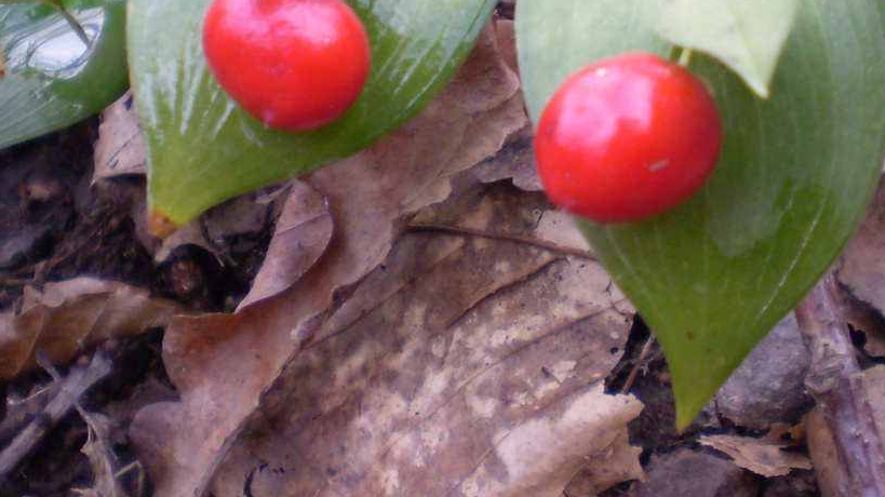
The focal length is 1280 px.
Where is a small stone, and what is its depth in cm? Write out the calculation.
Location: (767, 383)
Edge pixels: (740, 426), (796, 322)
Span in the image = sqrt((796 - 740)^2 + (426 - 322)^2) = 118 px
True span ≈ 1.1 cm
Depth = focal length * true span / span in the image = 1280 * 1.1 / 118 = 11.9 cm
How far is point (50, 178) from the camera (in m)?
0.154
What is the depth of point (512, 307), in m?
0.133
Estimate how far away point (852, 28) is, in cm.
9.4
